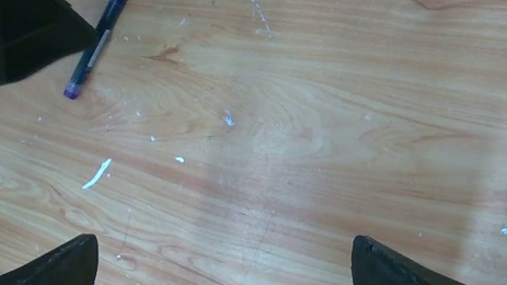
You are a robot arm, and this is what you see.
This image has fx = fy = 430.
**Question:** Is the small white scrap at column 104, row 164 lost if only the right half of the frame is kept?
**Answer:** Yes

**Question:** In a list sorted by decreasing x-coordinate, would an object exactly at the image centre come after or before the small white scrap at column 104, row 164?
**Answer:** Before

